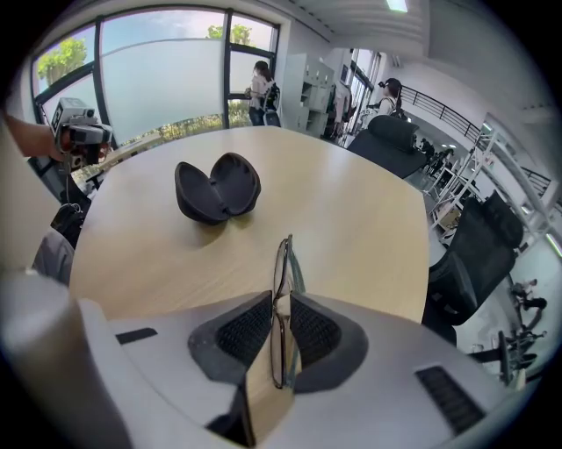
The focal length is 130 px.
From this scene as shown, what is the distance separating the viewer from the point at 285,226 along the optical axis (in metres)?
0.198

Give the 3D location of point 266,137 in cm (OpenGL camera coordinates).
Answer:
(-6.4, 43.1, -56.1)

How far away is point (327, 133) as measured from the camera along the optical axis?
2.843 metres

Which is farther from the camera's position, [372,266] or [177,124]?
[177,124]

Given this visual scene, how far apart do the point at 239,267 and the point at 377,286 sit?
0.176m

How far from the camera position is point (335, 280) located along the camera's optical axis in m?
0.146

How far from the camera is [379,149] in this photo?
23.35 inches

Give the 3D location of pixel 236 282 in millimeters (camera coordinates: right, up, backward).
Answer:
(-47, -61, -136)

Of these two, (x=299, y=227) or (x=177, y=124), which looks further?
(x=177, y=124)

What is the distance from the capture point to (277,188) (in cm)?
26.6

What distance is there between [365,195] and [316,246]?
8.77 inches

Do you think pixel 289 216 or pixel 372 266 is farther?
pixel 289 216

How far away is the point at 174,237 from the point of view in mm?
165

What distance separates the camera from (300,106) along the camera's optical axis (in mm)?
1749

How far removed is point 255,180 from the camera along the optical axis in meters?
0.189

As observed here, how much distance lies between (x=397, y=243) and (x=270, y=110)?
229.2cm

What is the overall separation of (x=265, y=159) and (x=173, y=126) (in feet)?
7.333

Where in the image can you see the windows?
(244, 72)
